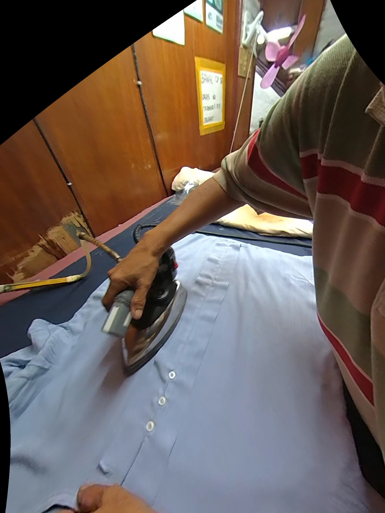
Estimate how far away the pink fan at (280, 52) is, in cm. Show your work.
Opposite edges: (304, 15), (262, 88)
True size ≈ 52.5 cm
Size in the image = √((304 - 262)² + (88 - 15)²) = 84 px
Focal length ≈ 180 px
Distance = focal length · true size / size in the image = 180 · 52.5 / 84 = 112.5 cm
